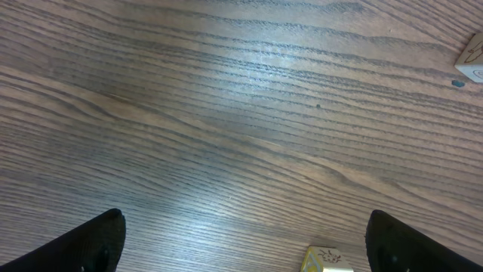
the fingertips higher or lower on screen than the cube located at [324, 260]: higher
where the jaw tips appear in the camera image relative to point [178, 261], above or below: above
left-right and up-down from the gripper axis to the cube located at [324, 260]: 2.9 inches to the right / 4.8 inches down
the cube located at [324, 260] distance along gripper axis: 3.0 inches
